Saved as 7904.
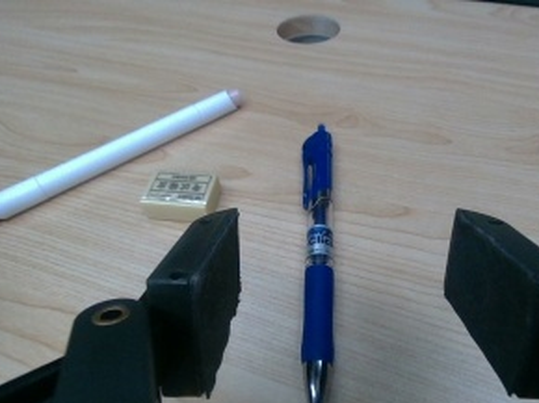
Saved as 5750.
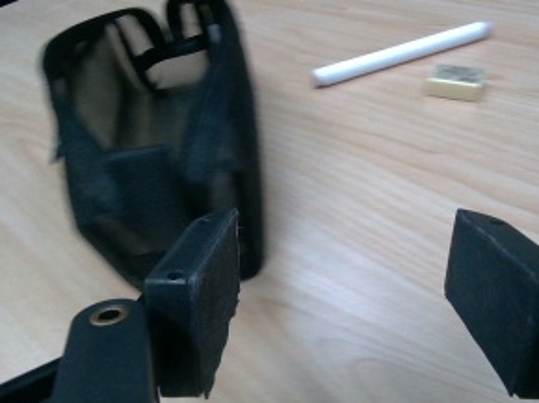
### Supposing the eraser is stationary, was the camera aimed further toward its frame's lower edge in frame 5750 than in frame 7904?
yes

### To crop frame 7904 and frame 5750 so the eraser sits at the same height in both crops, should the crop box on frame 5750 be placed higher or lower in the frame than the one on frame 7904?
higher

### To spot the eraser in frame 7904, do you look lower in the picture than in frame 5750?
yes

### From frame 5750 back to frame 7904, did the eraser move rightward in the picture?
no

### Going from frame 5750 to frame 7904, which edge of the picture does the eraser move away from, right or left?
right

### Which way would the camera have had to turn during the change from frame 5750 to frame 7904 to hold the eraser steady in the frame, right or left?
left

